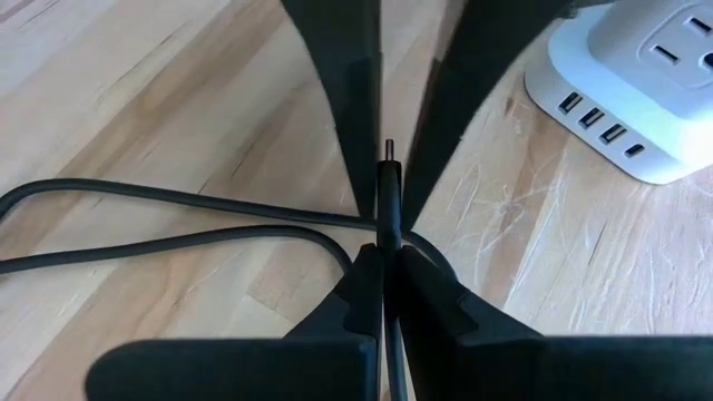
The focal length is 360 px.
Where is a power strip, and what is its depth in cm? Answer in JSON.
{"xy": [657, 144], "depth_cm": 14.3}
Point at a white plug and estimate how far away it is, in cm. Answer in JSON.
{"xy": [650, 40], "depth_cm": 13.0}
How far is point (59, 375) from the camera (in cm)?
11.6
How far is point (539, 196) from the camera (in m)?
0.153
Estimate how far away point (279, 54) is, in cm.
16.8
